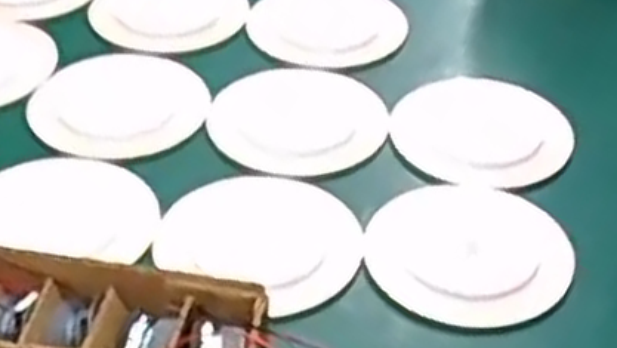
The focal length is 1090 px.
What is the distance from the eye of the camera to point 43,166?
59.3cm

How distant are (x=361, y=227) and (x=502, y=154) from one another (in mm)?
106

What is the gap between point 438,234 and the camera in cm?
54.6

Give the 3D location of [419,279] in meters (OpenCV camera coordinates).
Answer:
(0.053, 0.050, 0.523)

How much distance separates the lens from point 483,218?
1.822 ft

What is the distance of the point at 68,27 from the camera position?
70.2 cm

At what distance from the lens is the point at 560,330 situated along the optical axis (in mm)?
506

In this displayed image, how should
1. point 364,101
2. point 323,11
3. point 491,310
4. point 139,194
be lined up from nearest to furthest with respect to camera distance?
point 491,310, point 139,194, point 364,101, point 323,11

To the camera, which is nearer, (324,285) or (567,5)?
(324,285)

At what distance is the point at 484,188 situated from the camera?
0.586 metres

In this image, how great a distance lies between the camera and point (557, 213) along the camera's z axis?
0.575 meters

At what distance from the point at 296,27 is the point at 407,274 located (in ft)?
0.798

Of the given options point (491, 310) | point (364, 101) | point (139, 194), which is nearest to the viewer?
point (491, 310)

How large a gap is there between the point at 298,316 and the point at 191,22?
0.267 metres

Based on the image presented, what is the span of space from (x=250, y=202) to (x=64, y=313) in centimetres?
13.8

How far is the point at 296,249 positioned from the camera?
54.4 cm

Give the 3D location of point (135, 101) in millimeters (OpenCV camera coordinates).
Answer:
(-101, -42, 640)

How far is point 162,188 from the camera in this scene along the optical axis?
58.6 centimetres

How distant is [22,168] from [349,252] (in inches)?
7.27

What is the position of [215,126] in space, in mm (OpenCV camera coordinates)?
(-53, -27, 622)

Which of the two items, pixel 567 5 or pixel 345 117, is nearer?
pixel 345 117

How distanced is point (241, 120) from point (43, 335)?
21.0cm
